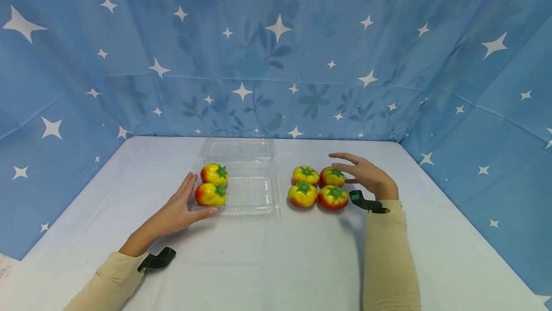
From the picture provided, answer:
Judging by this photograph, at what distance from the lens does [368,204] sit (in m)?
0.418

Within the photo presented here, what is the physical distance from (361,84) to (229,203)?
1.791 ft

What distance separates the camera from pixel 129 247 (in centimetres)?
35.4

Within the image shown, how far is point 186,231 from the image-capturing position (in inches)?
17.99

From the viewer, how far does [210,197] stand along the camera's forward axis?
455mm

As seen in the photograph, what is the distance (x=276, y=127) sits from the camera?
727mm

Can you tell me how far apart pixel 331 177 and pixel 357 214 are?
12.2cm

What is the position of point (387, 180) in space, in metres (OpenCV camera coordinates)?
(0.243, 0.058, 0.427)

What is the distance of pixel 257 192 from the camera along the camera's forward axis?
22.04 inches

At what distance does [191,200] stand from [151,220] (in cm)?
12.2

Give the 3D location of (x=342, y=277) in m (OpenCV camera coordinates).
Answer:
(0.138, 0.267, 0.399)

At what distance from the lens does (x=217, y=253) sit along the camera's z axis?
16.67 inches

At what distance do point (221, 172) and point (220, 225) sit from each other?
0.146m

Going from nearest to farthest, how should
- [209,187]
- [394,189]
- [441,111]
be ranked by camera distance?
1. [394,189]
2. [209,187]
3. [441,111]

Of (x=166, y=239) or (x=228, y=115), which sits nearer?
(x=166, y=239)

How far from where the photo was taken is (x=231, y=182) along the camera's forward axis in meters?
0.584

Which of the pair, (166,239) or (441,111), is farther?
(441,111)

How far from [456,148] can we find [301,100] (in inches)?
18.36

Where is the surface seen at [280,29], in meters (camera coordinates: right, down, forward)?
(0.019, -0.349, 0.507)

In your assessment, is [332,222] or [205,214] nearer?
[205,214]

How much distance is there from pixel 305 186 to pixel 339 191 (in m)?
0.085

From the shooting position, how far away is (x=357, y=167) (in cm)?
46.8

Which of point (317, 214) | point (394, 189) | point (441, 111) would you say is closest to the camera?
point (394, 189)
